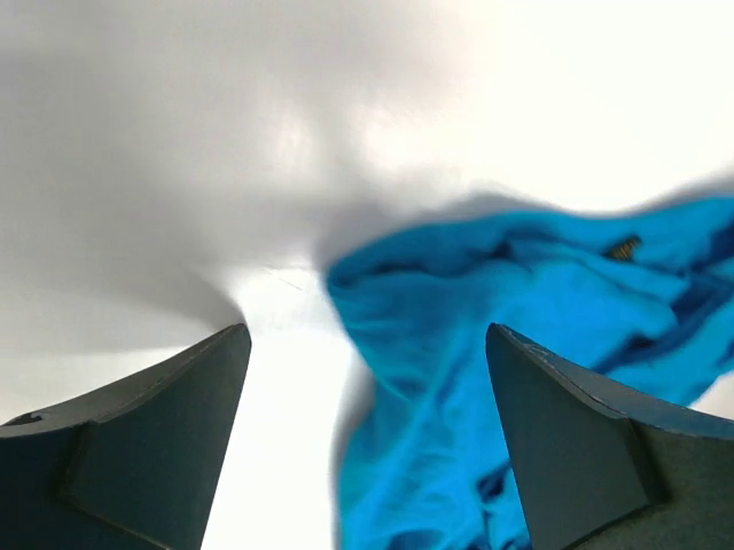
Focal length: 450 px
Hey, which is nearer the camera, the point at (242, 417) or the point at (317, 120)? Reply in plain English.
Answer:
It's the point at (317, 120).
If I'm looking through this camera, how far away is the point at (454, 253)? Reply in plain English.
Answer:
The point at (454, 253) sits about 6.5in away.
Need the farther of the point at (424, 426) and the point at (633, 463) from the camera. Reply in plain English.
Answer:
That would be the point at (424, 426).
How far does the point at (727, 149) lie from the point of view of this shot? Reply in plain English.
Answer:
Close to 7.2in.
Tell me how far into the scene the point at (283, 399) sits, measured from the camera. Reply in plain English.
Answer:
Depth: 7.1in.
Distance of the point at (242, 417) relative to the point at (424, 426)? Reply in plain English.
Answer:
The distance is about 3.0in.
